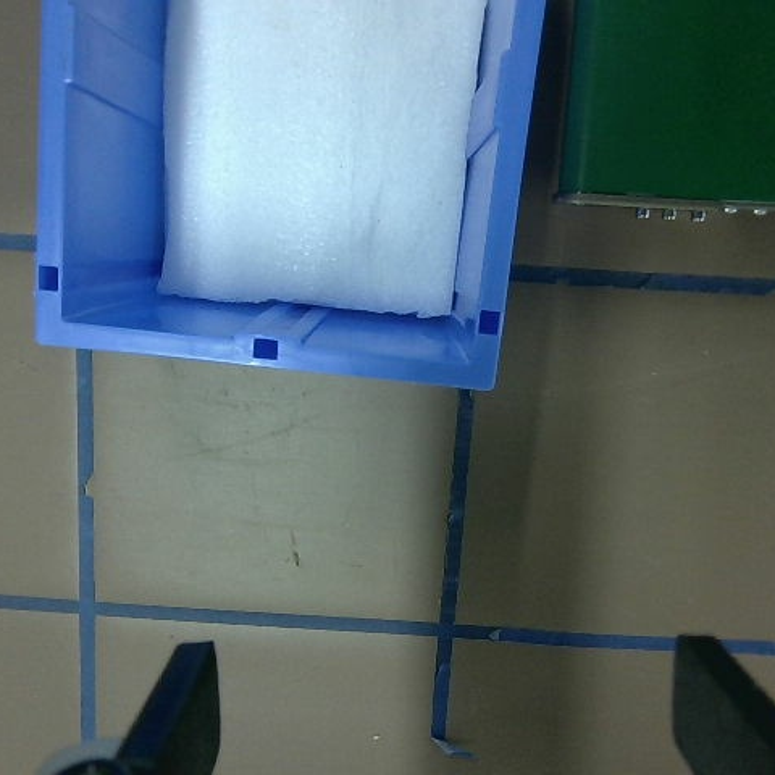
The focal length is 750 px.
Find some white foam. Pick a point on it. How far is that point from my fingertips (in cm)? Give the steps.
Where the fingertips would meet: at (440, 659), depth ≈ 16.0 cm
White foam: at (318, 113), depth ≈ 40.2 cm
Ahead = object depth - fingertip depth = 40.2 - 16.0 = 24.2 cm
Right of the fingertips ≈ -4.6 cm
Down from the fingertips ≈ -20.6 cm
Distance = √(ahead² + right² + down²) = √(24.2² + (-4.6)² + (-20.6)²) = 32.1 cm
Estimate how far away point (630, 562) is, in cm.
48.6
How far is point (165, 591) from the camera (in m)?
0.492
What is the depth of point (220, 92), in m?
0.401
